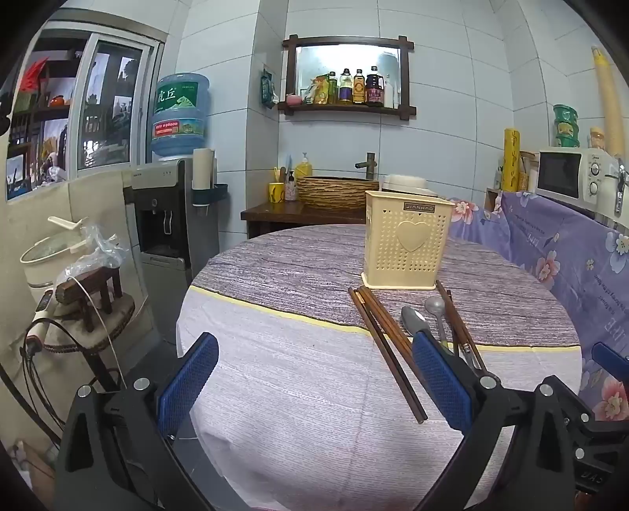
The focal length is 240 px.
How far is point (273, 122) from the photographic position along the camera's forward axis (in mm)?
1168

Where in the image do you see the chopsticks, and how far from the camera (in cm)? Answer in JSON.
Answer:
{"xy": [385, 346], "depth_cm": 25.8}

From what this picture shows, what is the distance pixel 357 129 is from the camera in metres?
1.190

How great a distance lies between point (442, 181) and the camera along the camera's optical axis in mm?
1192

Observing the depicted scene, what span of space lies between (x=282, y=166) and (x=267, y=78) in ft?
1.791

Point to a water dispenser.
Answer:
(165, 212)

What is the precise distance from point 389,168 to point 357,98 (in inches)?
17.16

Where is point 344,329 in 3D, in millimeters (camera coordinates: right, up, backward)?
(37, -83, -293)

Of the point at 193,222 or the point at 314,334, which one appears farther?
the point at 193,222

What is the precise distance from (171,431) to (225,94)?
123.7cm

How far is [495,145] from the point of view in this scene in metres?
1.012

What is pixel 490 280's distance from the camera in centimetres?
42.2

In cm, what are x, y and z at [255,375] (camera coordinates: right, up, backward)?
(-6.0, -11.2, -21.9)

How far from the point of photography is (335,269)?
0.457m

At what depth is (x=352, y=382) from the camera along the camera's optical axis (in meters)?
0.214

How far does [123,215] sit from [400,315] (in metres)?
1.152

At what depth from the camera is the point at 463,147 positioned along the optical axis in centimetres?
108.1

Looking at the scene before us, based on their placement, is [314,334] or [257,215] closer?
[314,334]

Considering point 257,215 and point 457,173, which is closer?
point 257,215
